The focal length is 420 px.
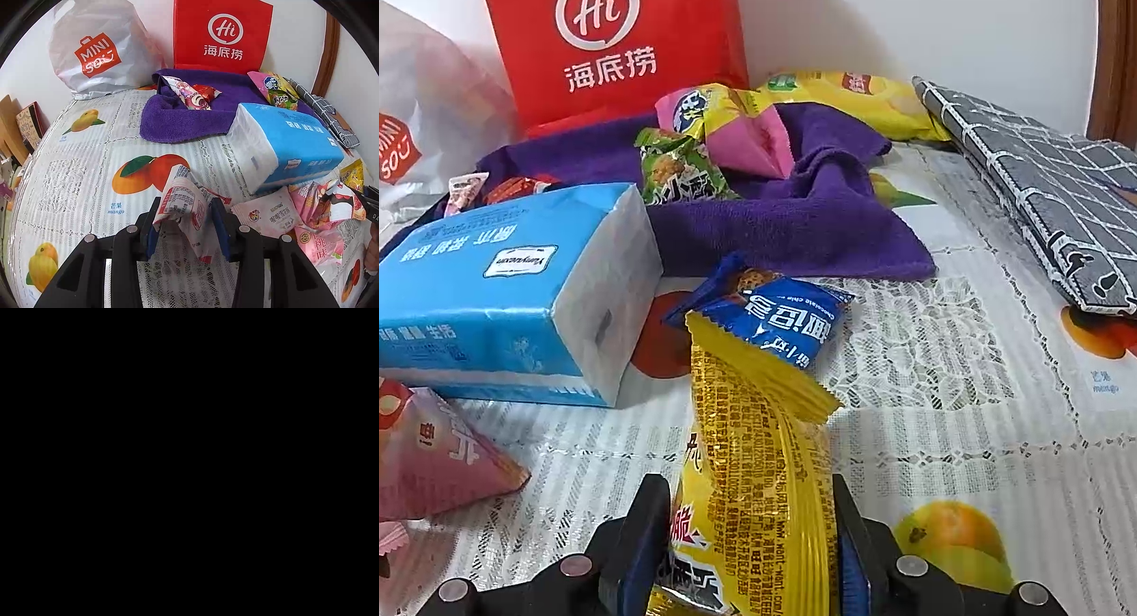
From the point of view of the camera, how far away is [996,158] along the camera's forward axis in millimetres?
231

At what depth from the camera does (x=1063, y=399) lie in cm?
13.5

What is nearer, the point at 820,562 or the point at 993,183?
the point at 820,562

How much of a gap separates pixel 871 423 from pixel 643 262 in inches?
4.62

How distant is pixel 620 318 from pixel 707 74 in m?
0.27

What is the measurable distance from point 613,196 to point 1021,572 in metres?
0.20

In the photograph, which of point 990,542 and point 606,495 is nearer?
point 990,542

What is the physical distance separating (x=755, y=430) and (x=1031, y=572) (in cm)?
9.9

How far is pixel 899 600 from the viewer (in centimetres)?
6.2

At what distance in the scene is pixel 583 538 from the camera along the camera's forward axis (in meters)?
0.11

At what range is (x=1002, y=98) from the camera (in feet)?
1.35

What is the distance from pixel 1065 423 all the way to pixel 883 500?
8.4 cm

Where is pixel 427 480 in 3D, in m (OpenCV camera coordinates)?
(-0.116, 0.055, 0.104)

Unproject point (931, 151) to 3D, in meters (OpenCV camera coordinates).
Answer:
(0.152, -0.143, 0.332)

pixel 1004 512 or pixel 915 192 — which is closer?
pixel 1004 512

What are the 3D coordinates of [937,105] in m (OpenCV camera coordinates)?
(0.150, -0.177, 0.306)

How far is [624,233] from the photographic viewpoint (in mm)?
163

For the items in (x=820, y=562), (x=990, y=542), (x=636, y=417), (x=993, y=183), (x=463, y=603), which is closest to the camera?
(x=463, y=603)

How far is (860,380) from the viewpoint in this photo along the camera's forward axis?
0.501 feet

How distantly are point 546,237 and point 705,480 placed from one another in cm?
10.7

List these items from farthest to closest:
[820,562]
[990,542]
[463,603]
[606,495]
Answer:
[606,495]
[990,542]
[820,562]
[463,603]

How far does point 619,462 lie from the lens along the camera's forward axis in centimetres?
13.2

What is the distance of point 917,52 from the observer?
39.8 cm
